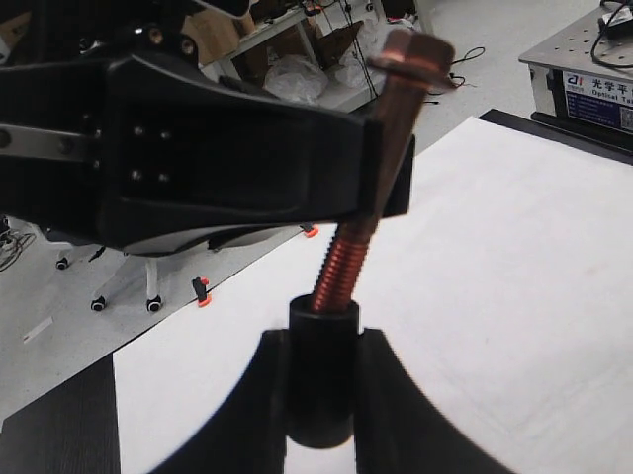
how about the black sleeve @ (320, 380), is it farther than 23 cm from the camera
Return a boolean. false
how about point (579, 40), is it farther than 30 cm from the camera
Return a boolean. true
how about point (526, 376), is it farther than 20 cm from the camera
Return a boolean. true
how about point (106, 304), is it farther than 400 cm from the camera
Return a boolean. false
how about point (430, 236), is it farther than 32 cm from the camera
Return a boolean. true
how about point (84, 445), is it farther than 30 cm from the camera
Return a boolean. true
